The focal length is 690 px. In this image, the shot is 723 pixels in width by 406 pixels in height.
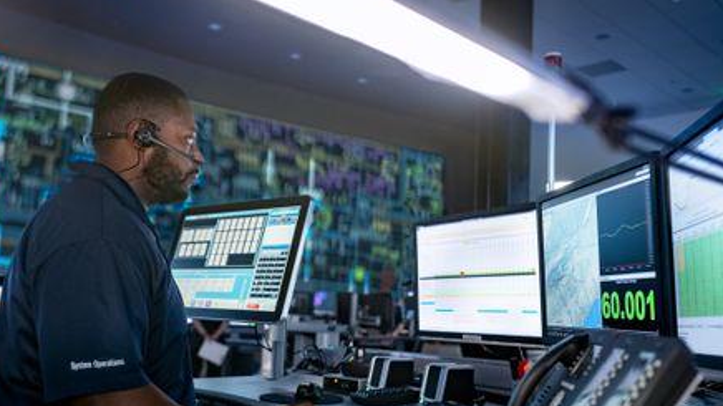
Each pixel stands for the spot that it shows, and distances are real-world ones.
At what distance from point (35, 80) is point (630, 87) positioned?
600 cm

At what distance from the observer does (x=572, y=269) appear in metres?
1.39

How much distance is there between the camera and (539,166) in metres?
7.19

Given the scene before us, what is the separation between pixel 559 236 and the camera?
147 cm

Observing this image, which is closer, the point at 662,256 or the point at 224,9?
the point at 662,256

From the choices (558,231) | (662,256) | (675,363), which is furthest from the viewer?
(558,231)

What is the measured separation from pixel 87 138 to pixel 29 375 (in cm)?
57

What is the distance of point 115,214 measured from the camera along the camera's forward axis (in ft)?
3.81

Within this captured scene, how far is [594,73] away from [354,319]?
12.0 ft

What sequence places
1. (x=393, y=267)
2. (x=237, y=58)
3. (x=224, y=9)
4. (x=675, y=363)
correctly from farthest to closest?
(x=393, y=267)
(x=237, y=58)
(x=224, y=9)
(x=675, y=363)

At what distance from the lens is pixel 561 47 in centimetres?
671

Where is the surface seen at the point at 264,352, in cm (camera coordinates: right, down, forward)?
(-30, 47, 214)

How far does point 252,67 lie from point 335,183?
1.71 m

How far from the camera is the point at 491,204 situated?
11.1 feet

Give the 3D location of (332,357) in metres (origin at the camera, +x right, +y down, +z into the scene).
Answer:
(-0.09, 0.49, 2.19)

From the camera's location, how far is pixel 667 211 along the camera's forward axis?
3.59 ft

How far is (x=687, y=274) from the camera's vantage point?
103 cm

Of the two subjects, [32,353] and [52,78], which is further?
[52,78]

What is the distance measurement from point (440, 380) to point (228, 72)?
6.22 meters

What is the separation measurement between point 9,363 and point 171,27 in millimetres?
5463

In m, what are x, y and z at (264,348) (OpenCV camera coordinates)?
(-0.30, 0.45, 2.13)

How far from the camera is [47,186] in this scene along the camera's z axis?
5.90 meters

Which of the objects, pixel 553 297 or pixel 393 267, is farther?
pixel 393 267
